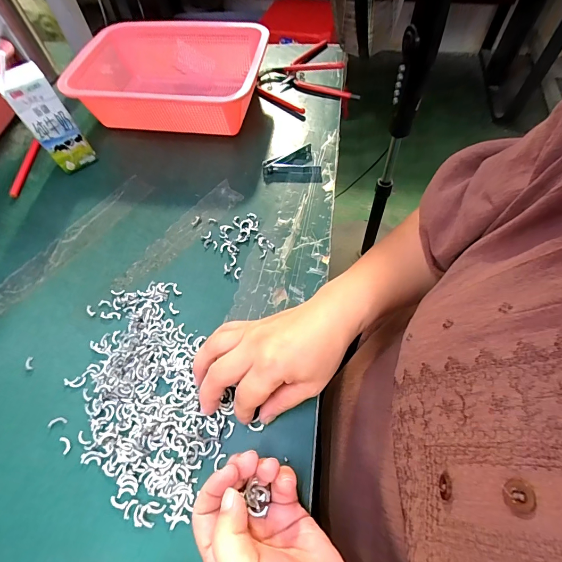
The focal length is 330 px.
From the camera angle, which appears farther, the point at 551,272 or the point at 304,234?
the point at 304,234

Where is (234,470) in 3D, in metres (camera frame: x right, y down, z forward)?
(-0.032, 0.130, 0.225)

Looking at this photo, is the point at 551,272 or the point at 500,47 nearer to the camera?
the point at 551,272

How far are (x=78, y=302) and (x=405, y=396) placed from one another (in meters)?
0.34

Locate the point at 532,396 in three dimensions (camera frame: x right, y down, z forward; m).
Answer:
(0.127, 0.058, 0.166)

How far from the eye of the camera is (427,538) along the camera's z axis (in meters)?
0.18

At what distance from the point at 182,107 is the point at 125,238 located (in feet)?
0.61

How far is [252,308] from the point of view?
1.118 ft

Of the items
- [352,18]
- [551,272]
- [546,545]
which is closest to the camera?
[546,545]

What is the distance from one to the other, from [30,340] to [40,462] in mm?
122

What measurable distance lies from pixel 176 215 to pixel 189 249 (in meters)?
0.06

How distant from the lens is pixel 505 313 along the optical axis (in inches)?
7.35

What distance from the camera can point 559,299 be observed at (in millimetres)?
168

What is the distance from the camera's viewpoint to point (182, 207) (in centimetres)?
41.7

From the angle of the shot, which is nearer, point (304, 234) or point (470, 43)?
point (304, 234)

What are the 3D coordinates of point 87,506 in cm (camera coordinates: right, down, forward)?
(-15.4, 17.9, 26.1)

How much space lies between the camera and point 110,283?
1.193 ft

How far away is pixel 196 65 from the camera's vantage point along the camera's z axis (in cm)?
52.5

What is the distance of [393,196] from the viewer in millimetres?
1370

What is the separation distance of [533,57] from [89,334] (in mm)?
2737

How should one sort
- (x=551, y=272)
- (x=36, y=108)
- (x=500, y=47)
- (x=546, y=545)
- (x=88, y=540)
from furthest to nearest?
(x=500, y=47) > (x=36, y=108) > (x=88, y=540) > (x=551, y=272) > (x=546, y=545)

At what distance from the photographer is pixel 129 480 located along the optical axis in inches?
10.47

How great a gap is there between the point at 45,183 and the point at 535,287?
0.55 m
